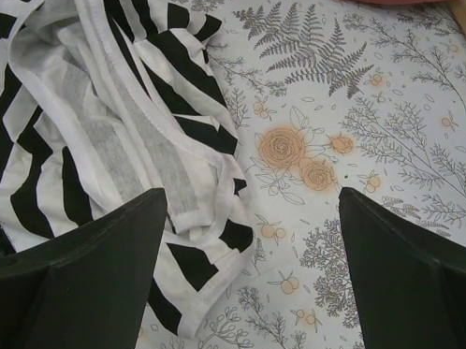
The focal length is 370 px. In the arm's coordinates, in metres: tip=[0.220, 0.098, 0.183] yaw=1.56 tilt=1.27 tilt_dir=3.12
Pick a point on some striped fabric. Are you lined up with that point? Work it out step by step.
Striped fabric: pixel (91, 106)
Spot straight below the gripper: (249, 242)
Error right in the image ≈ -0.130 m
Error up in the image ≈ 0.110 m
Image right, in the arm's axes = (cos(yaw), sin(yaw)) = (cos(1.56), sin(1.56)) = (0.011, 1.000)
Image up, in the arm's axes = (-sin(yaw), cos(yaw)) = (-1.000, 0.011)
Move = error right * image right + error up * image up = -0.130 * (0.011, 1.000) + 0.110 * (-1.000, 0.011) = (-0.111, -0.129) m
Target = tip + move = (0.220, 0.098) + (-0.111, -0.129) = (0.109, -0.031) m
Length of the move = sqrt((-0.111)^2 + (-0.129)^2) = 0.170 m
Lined up (within 0.02 m)? 0.170 >= 0.02, so no
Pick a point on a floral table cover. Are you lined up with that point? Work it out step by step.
Floral table cover: pixel (373, 99)
Spot straight below the gripper: (249, 242)
Error right in the image ≈ 0.121 m
Error up in the image ≈ 0.146 m
Image right, in the arm's axes = (cos(yaw), sin(yaw)) = (cos(1.56), sin(1.56)) = (0.011, 1.000)
Image up, in the arm's axes = (-sin(yaw), cos(yaw)) = (-1.000, 0.011)
Move = error right * image right + error up * image up = 0.121 * (0.011, 1.000) + 0.146 * (-1.000, 0.011) = (-0.145, 0.123) m
Target = tip + move = (0.220, 0.098) + (-0.145, 0.123) = (0.075, 0.221) m
Length of the move = sqrt((-0.145)^2 + 0.123^2) = 0.190 m
Lined up (within 0.02 m)? 0.190 >= 0.02, so no
